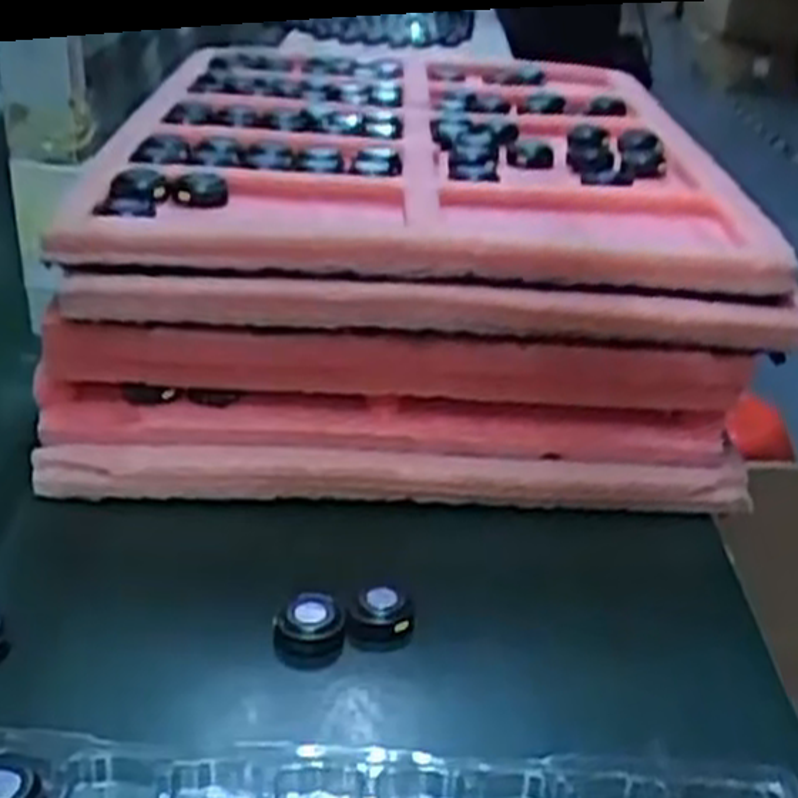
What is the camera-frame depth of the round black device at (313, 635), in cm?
48.6
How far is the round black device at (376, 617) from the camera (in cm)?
49.5
